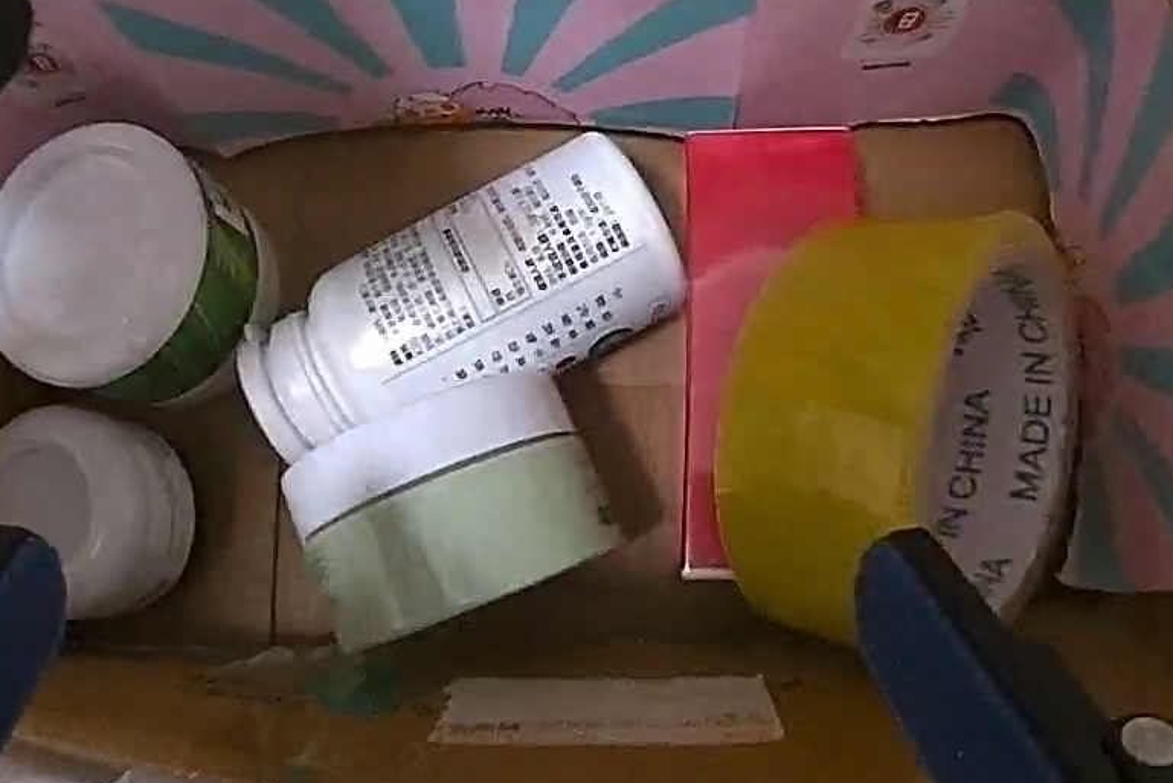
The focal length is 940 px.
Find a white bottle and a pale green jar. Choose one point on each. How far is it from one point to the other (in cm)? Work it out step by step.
White bottle: pixel (469, 290), depth ≈ 21.3 cm
Pale green jar: pixel (453, 527), depth ≈ 19.8 cm
Gap in the image plane ≈ 5.1 cm
Depth gap = 21.3 - 19.8 = 1.5 cm
Straight-line distance = √(gap in the image plane² + depth gap²) = √(5.1² + 1.5²) = 5.3 cm
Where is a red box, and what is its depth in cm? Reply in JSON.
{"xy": [766, 206], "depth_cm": 21.2}
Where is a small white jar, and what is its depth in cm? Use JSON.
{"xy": [87, 504], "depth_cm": 21.2}
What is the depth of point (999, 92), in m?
0.221
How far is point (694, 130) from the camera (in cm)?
24.1
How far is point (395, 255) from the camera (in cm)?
22.0
